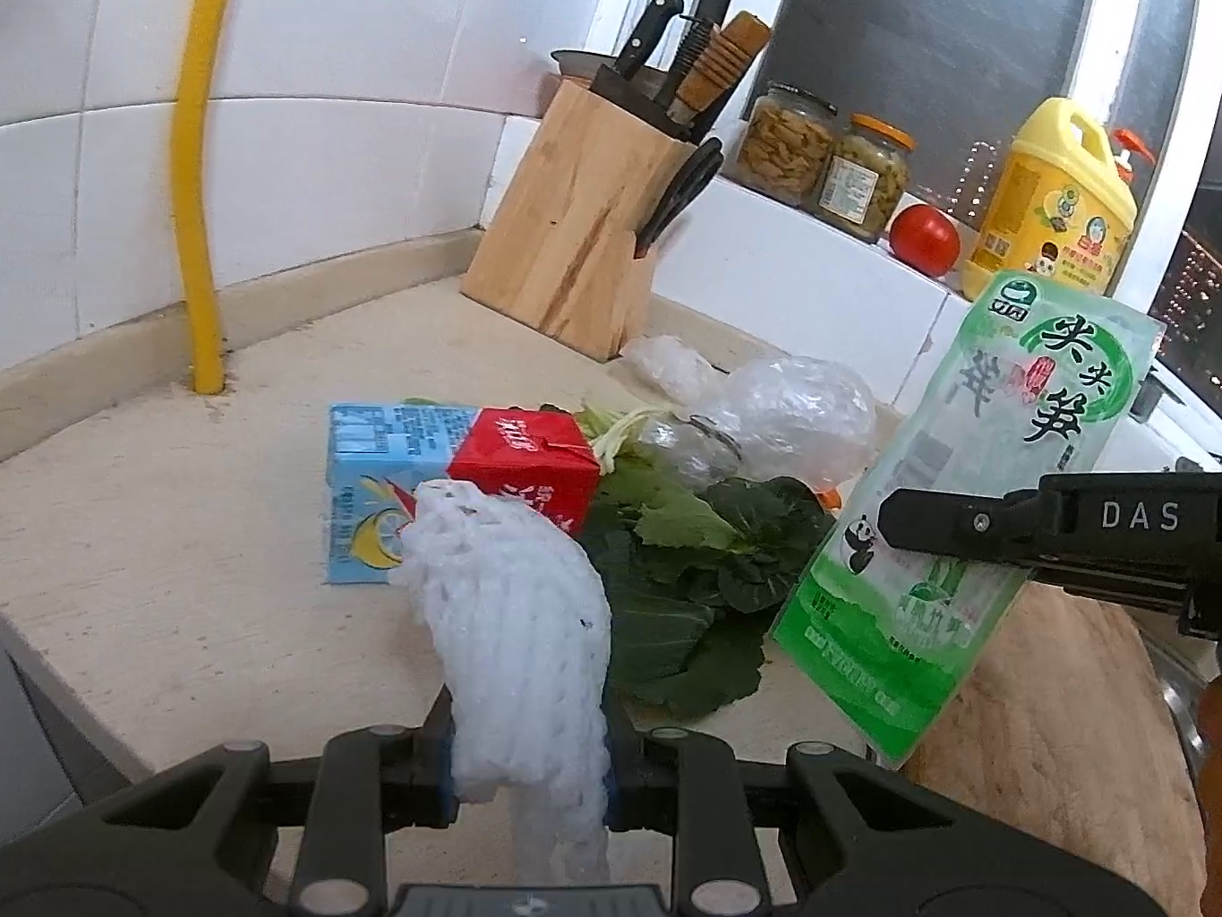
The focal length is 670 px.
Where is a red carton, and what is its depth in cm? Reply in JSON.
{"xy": [523, 460], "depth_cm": 25.4}
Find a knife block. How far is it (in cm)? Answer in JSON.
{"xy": [585, 227], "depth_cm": 47.3}
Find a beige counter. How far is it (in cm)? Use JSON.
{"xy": [165, 550], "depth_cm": 25.5}
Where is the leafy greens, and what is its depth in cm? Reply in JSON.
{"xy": [688, 586], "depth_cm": 30.6}
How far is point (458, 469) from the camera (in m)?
0.244
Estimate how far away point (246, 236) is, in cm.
36.9
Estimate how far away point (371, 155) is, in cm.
42.9
